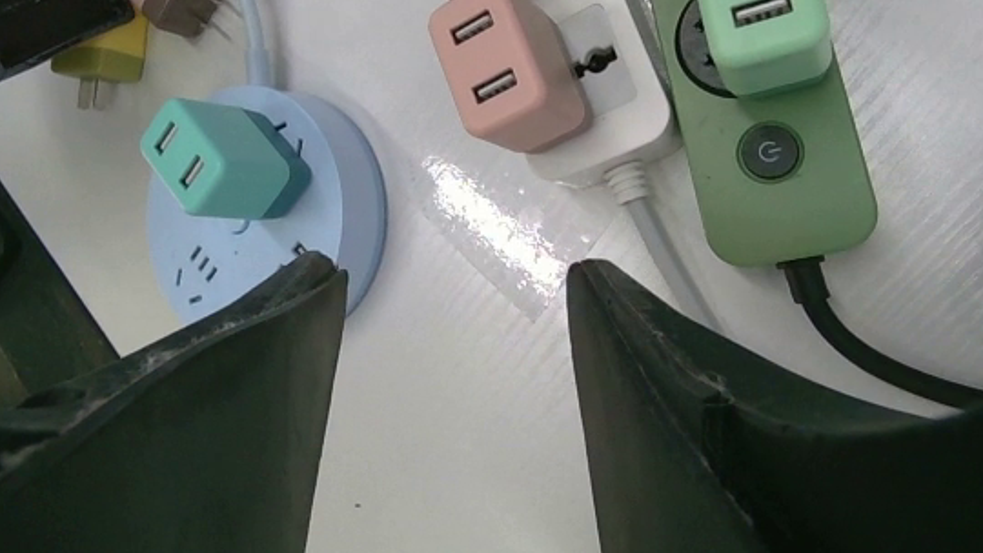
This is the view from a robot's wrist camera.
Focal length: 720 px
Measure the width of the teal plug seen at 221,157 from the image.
Best guess: 58mm.
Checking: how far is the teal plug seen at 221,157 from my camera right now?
I'd say 234mm.
